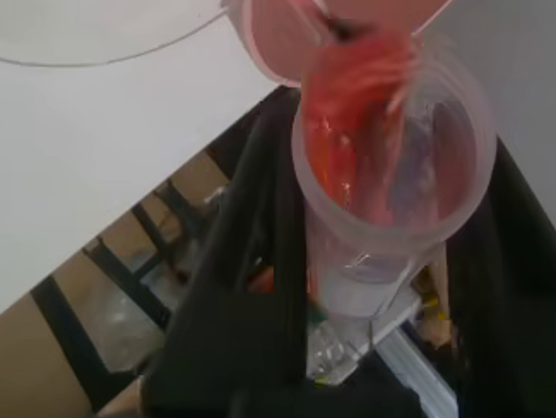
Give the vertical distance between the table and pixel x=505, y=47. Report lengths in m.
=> Its height is 0.07 metres.
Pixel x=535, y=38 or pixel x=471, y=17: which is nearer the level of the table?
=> It's pixel x=471, y=17.
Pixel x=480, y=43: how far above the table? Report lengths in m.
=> It's 0.05 metres up.
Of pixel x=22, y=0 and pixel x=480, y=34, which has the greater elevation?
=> Pixel x=480, y=34 is higher.
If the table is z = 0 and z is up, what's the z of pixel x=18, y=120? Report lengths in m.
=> It's 0.00 metres up.
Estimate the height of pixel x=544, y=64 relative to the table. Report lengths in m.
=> Its height is 0.10 metres.
